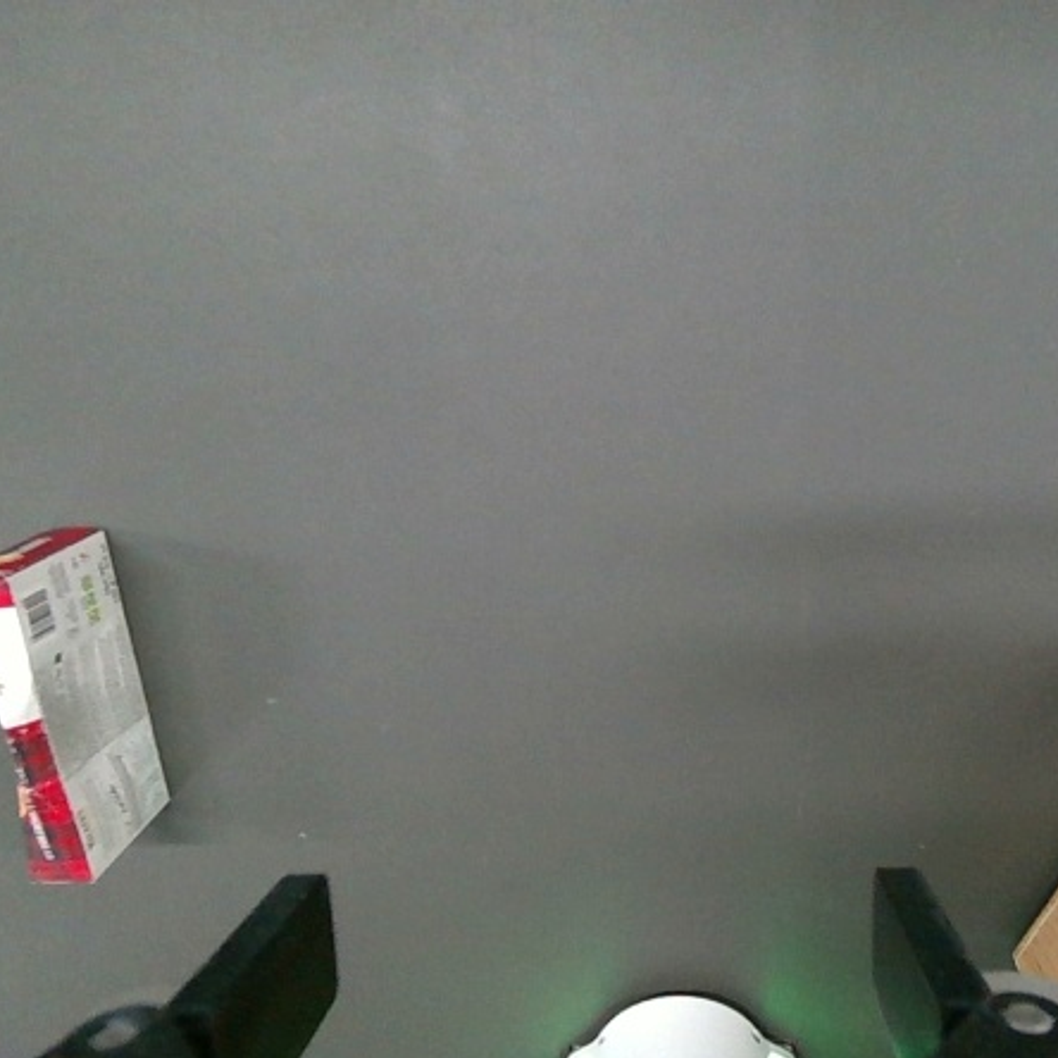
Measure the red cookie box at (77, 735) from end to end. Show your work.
Real span ≈ 21.8 cm
Edges: (19, 545), (115, 857)
Span in pixels = √((115 − 19)² + (857 − 545)²) = 326 px
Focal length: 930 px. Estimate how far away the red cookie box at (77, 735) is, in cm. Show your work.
Distance = focal length × real span / span in pixels = 930 × 21.8 / 326 = 62.2 cm
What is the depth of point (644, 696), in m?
0.655
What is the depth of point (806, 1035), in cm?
75.2
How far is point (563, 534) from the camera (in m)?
0.617
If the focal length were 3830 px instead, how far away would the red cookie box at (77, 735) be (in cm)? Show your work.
Distance = focal length × real span / span in pixels = 3830 × 21.8 / 326 = 256.1 cm
